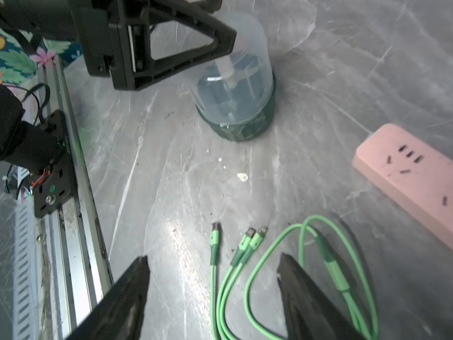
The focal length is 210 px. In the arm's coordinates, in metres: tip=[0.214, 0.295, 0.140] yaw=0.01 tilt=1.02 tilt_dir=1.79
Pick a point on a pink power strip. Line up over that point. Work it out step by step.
Pink power strip: pixel (436, 190)
Spot straight below the gripper: (251, 273)
Offset right in the picture ≈ 0.152 m
Offset up in the picture ≈ 0.051 m
Picture right, in the arm's axes = (cos(yaw), sin(yaw)) = (cos(0.01), sin(0.01)) = (1.000, 0.010)
Picture up, in the arm's axes = (-sin(yaw), cos(yaw)) = (-0.010, 1.000)
Move = offset right · picture right + offset up · picture up = 0.152 · (1.000, 0.010) + 0.051 · (-0.010, 1.000) = (0.151, 0.053) m
Goal = tip + move = (0.214, 0.295) + (0.151, 0.053) = (0.365, 0.348) m
Distance to move = √(0.151² + 0.053²) = 0.160 m
Already lined up (within 0.02 m)? 0.160 ≥ 0.02, so no
